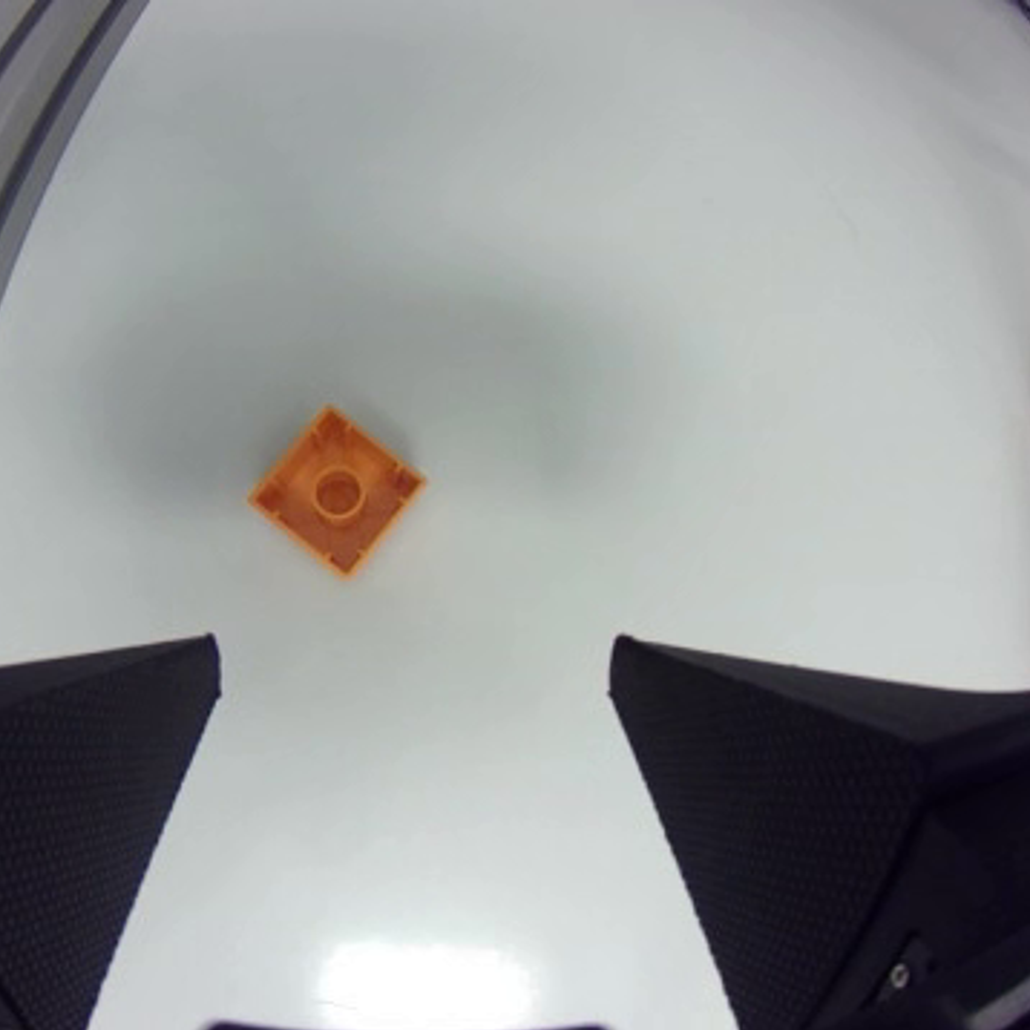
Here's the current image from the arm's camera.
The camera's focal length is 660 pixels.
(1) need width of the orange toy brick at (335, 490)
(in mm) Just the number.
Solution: 31
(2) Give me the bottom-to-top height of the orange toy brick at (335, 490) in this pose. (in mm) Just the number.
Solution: 22
